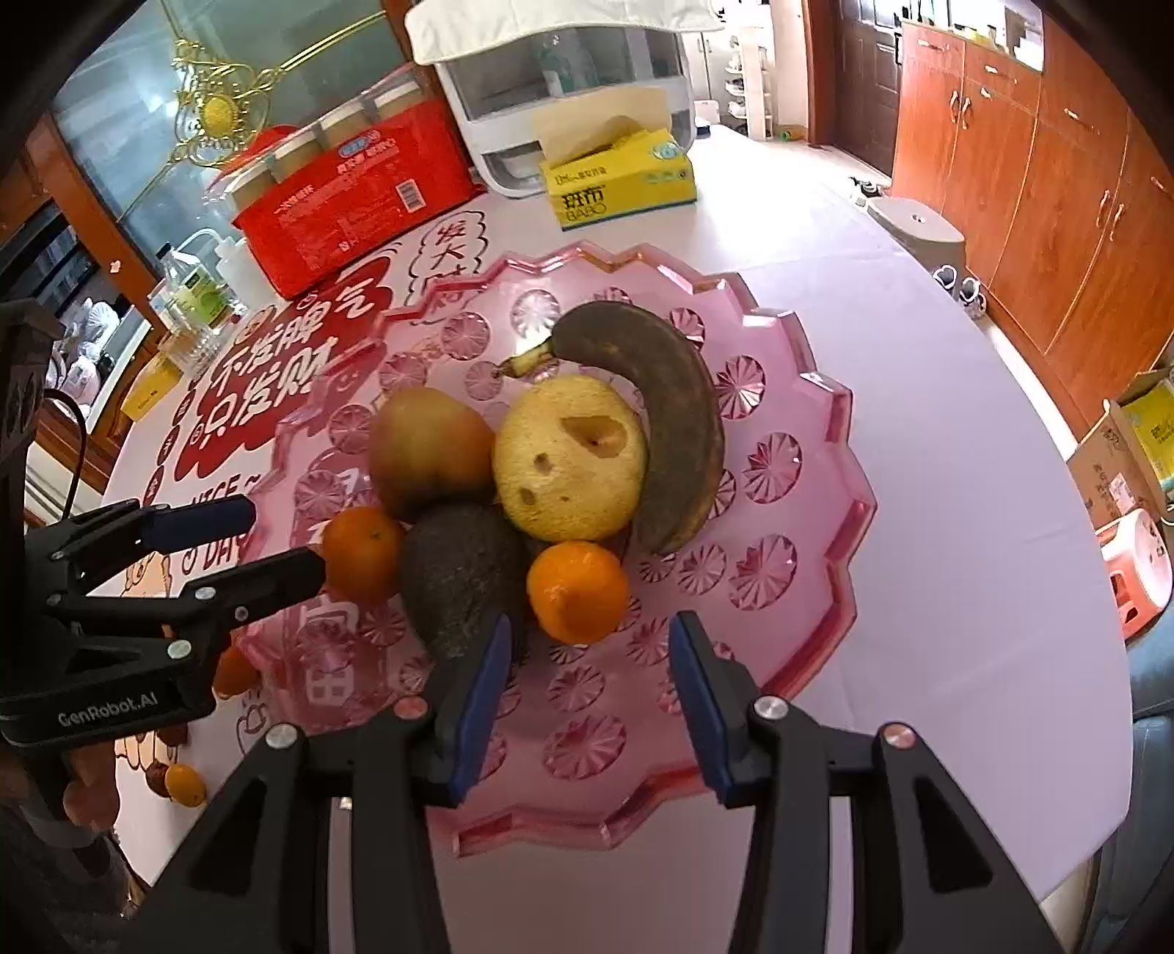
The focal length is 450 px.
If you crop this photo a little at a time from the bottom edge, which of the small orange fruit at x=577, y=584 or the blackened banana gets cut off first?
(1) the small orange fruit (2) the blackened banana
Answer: (1) the small orange fruit
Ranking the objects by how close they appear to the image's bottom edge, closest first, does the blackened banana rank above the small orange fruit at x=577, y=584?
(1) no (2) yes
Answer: (1) no
